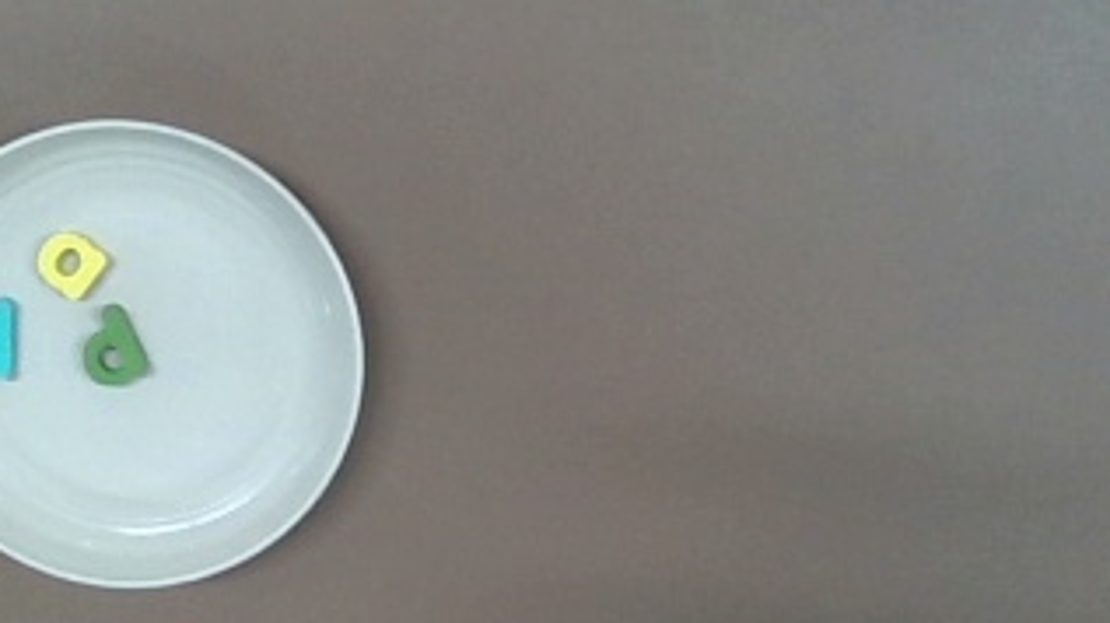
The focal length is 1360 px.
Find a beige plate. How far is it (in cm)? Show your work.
Pixel: (201, 446)
Opposite edges: (124, 120), (124, 586)
Size in the image = 586 - 120 = 466 px
Physical size ≈ 20.0 cm
Distance from the camera = focal length · physical size / size in the image = 1360 · 20.0 / 466 = 58.4 cm
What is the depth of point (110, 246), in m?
0.570
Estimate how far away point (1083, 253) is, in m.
0.578
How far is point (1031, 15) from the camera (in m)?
0.557
